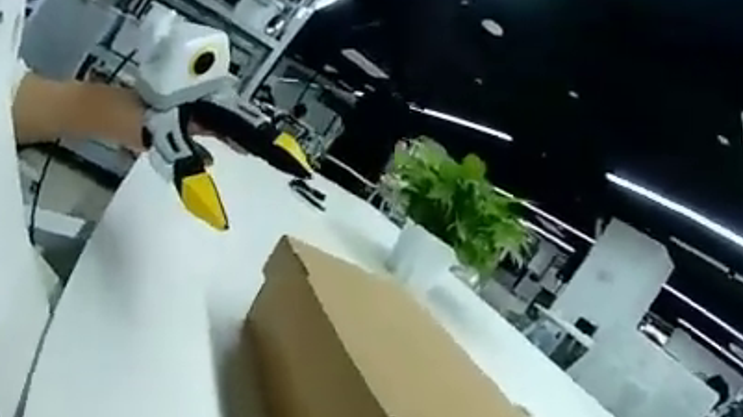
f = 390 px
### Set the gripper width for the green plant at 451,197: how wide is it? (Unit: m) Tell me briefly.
I'd estimate 0.177 meters.

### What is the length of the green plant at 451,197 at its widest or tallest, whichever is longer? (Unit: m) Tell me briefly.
I make the green plant at 451,197 about 0.391 meters.

